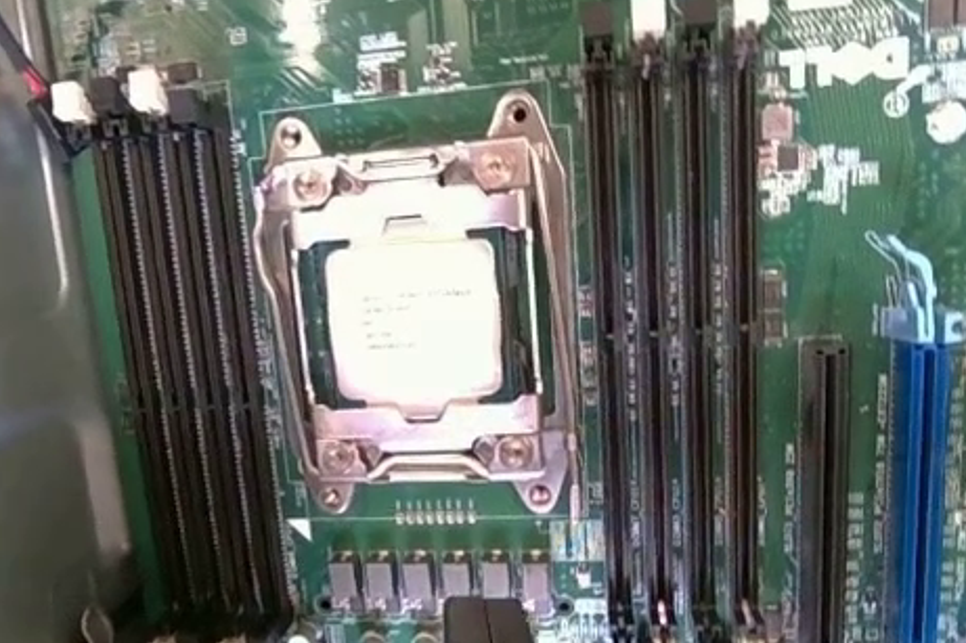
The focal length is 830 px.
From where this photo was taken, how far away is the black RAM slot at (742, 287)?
191 millimeters
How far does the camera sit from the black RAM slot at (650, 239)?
194 millimeters
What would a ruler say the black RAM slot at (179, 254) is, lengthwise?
137 millimeters
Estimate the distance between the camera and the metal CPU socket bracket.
194 millimeters
